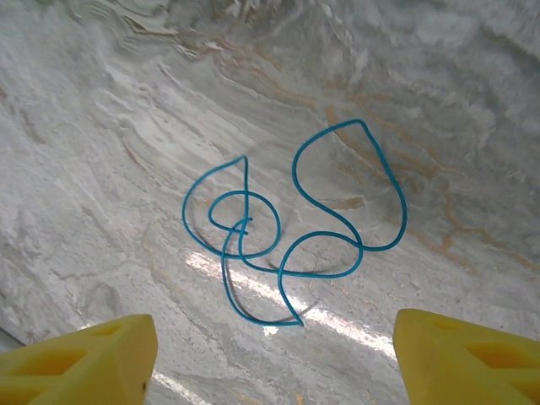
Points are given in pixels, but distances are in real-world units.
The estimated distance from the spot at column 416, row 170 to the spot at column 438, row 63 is 4.9 cm.
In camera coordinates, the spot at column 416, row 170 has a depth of 15.5 cm.
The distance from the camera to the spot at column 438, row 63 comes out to 14.8 cm.
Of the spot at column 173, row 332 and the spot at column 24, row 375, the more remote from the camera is the spot at column 173, row 332.
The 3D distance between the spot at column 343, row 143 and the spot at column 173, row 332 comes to 15.8 cm.
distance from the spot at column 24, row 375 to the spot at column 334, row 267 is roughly 13.5 cm
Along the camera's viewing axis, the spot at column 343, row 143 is 16.6 cm out.
